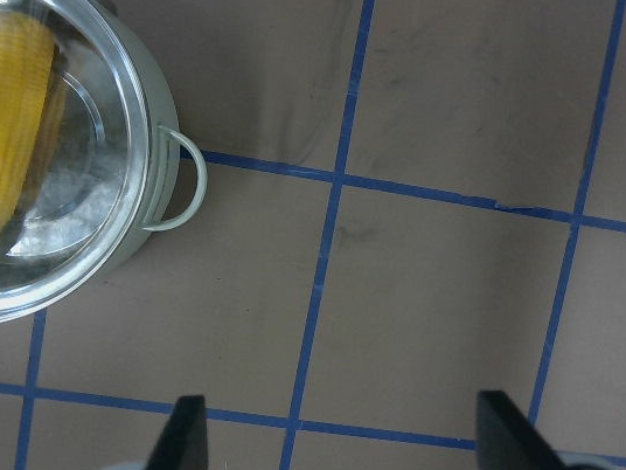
Question: pointing at the lid: required horizontal and vertical move
Measure in centimeters.
Answer: left 20.5 and up 10.7

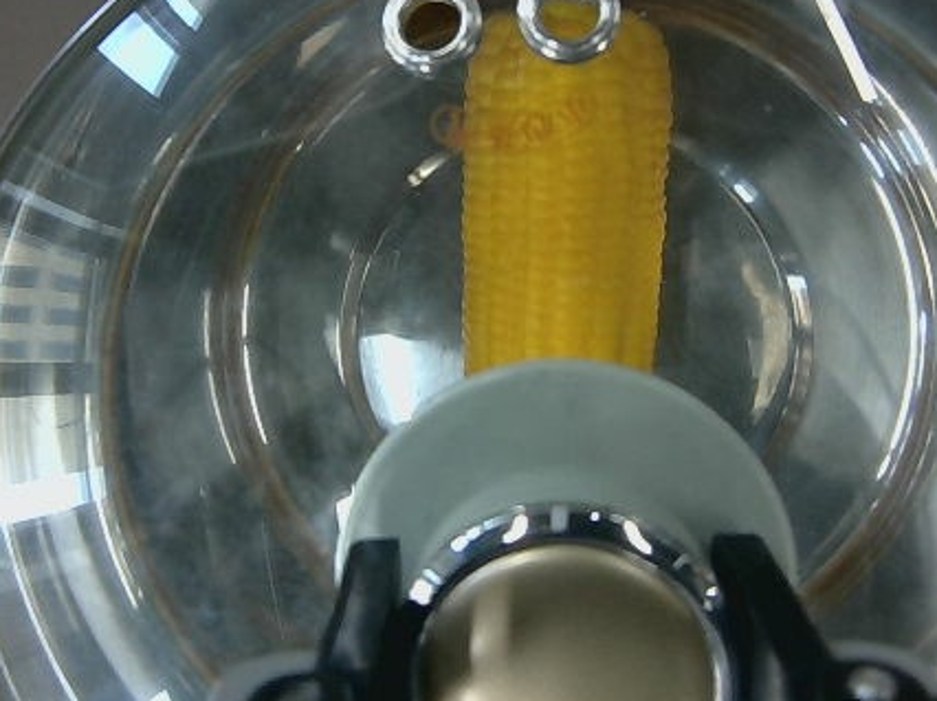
Question: pointing at the lid: required horizontal and vertical move
Measure in centimeters.
Answer: left 8.0 and up 3.1

